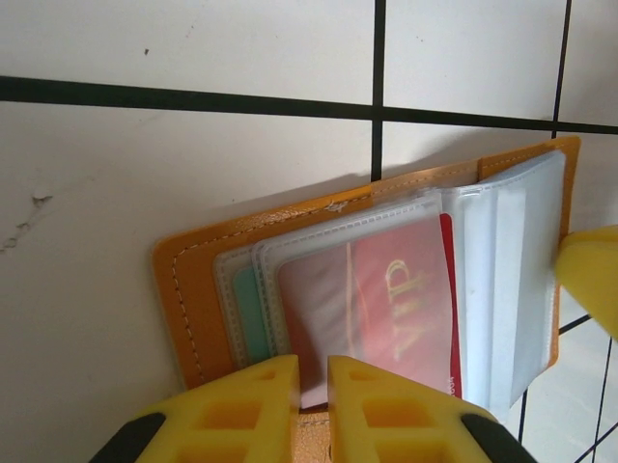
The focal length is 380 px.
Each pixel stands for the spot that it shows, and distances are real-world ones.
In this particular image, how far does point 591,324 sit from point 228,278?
22.3 centimetres

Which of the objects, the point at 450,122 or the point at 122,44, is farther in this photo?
the point at 450,122

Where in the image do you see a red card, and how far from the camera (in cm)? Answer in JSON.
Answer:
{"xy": [396, 300], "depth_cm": 10.4}

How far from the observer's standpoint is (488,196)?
11.9 centimetres

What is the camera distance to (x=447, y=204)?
0.366 ft

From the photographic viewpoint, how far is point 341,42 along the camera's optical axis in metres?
0.095

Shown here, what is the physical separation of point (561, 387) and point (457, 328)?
13.3 cm

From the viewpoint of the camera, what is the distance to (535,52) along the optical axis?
141 millimetres

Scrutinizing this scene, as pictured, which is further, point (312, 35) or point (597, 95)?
point (597, 95)

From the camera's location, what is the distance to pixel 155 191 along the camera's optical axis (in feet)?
0.252

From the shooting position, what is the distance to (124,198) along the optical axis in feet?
0.243

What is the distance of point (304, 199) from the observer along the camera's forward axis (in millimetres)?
96

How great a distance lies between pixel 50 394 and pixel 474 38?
0.148 m

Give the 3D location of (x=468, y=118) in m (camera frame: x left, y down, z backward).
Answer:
(-0.054, -0.038, -0.126)

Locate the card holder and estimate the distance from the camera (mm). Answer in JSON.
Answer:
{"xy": [184, 290], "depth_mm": 81}

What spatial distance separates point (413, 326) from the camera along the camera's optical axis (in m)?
0.109

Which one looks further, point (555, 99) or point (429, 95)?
point (555, 99)

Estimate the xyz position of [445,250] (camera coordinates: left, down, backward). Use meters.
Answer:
(-0.040, 0.005, -0.111)

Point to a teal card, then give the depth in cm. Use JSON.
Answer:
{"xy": [249, 309], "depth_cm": 8.7}

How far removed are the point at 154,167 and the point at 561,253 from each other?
146 mm
